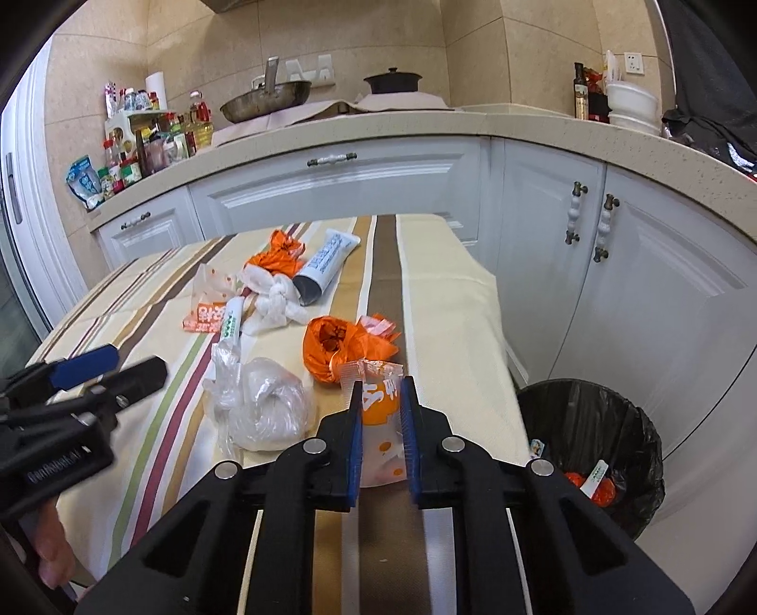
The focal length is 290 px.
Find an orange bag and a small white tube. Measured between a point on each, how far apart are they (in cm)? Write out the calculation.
Orange bag: at (332, 342), depth ~ 17.0 cm
Small white tube: at (313, 278), depth ~ 23.4 cm
Gap across the image ~ 5.4 cm
Depth gap = 23.4 - 17.0 = 6.4 cm
Straight-line distance = sqrt(gap across the image**2 + depth gap**2) = sqrt(5.4**2 + 6.4**2) = 8.4 cm
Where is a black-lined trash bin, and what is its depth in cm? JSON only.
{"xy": [585, 424], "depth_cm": 32.9}
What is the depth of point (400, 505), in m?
0.114
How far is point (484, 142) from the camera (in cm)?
62.5
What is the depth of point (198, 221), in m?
0.634
